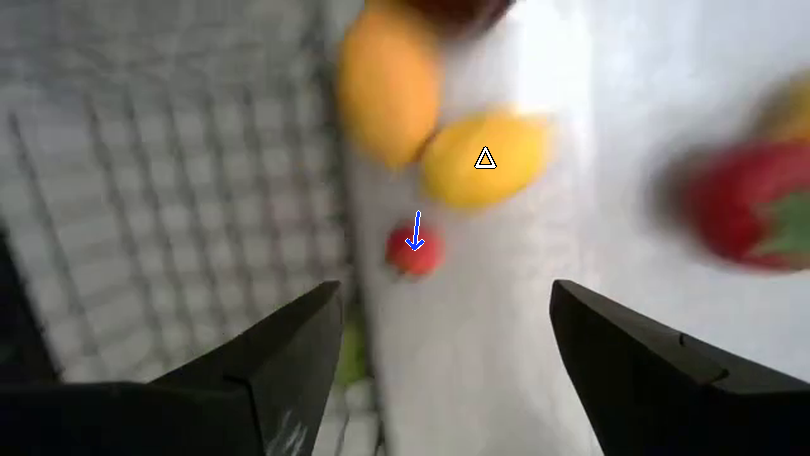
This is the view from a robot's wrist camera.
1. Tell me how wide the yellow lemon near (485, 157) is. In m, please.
0.045 m
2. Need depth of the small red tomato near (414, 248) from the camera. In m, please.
0.232 m
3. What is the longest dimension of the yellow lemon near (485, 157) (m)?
0.068 m
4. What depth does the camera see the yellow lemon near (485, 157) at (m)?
0.203 m
